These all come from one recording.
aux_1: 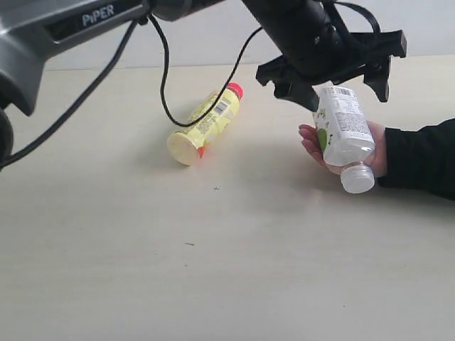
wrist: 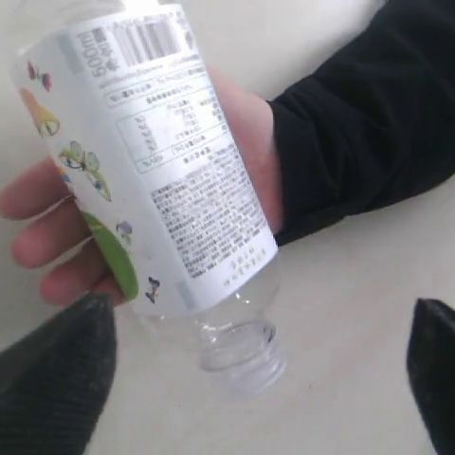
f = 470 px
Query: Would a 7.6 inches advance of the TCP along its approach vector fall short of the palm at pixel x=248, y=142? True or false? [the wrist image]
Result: false
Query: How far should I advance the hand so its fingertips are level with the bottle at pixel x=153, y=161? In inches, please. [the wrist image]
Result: about 1.7 inches
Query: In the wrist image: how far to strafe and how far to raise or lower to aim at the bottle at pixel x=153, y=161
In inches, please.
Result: 1.5 inches left, then 1.3 inches up
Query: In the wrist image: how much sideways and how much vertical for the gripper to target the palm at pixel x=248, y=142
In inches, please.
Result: 0.4 inches left, then 0.9 inches up
